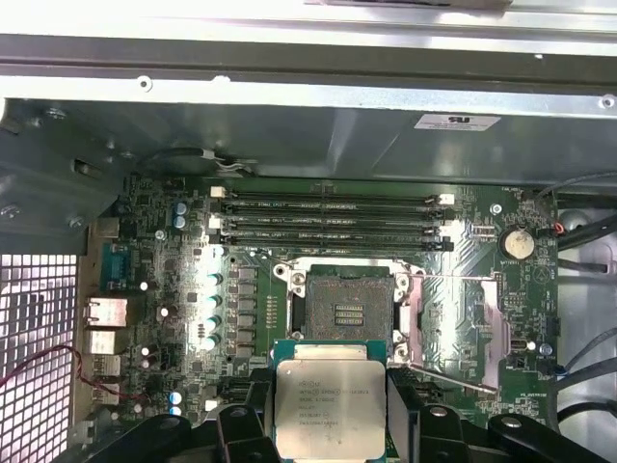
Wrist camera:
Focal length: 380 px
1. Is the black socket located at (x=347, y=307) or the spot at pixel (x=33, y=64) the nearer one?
spot at pixel (x=33, y=64)
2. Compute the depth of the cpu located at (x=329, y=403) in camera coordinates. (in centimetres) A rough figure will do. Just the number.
14
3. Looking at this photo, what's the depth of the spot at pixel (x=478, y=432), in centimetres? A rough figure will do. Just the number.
10
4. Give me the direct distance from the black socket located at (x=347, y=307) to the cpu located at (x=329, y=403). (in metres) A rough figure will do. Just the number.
0.12
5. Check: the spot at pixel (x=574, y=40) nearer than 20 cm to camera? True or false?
false
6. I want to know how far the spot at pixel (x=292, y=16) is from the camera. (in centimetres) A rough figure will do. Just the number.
29
